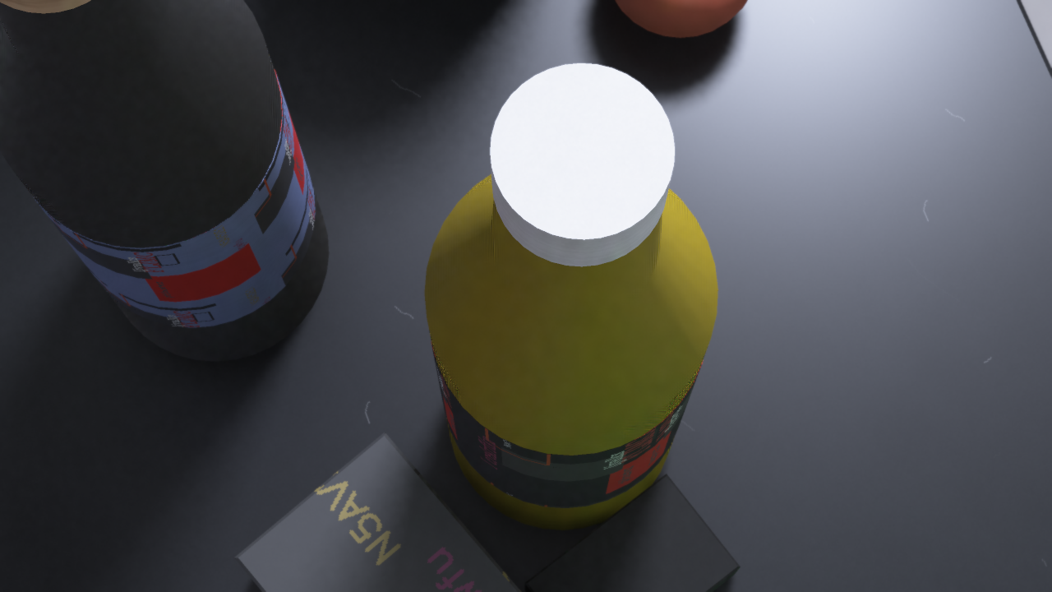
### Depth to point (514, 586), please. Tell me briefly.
Looks like 20.7 inches.

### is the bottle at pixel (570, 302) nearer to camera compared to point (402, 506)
yes

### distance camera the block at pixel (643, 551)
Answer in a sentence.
I'd estimate 21.5 inches.

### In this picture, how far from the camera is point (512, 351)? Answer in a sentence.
That's 16.2 inches.

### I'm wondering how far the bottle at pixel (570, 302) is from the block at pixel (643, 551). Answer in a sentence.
I get 6.9 inches.

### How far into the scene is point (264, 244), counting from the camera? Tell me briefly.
Close to 19.7 inches.

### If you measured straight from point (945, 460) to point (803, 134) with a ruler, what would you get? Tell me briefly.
Straight line: 3.8 inches.

